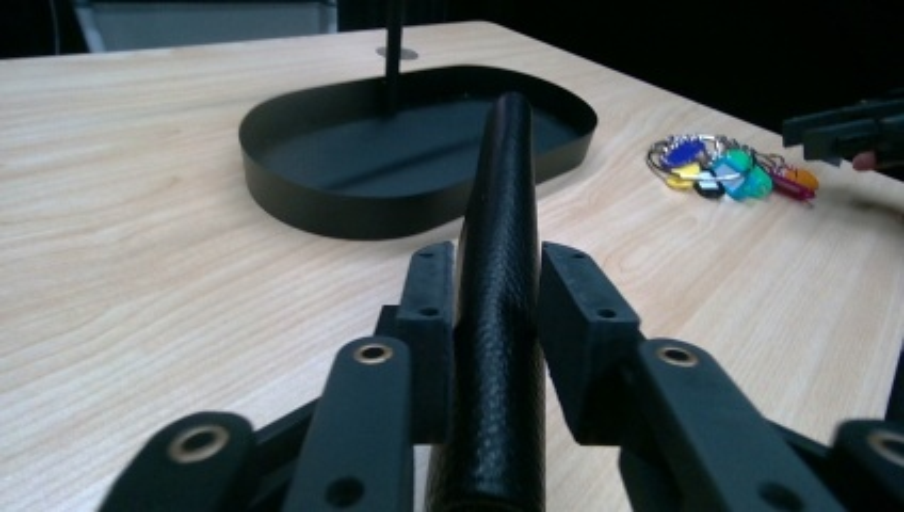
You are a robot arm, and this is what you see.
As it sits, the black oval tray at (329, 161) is 3cm tall.
